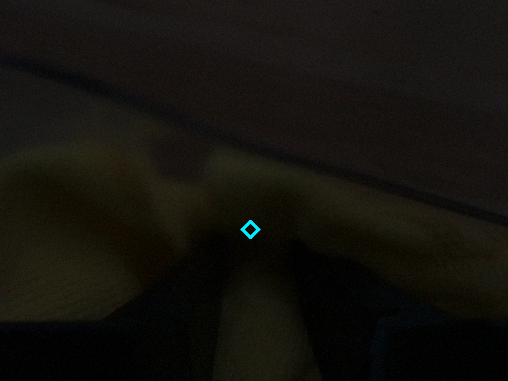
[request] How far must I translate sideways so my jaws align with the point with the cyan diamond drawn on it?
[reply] 0.4 cm to the left.
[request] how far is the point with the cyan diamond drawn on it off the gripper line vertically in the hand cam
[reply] 0.5 cm up.
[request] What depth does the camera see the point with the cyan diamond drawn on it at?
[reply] 11.2 cm.
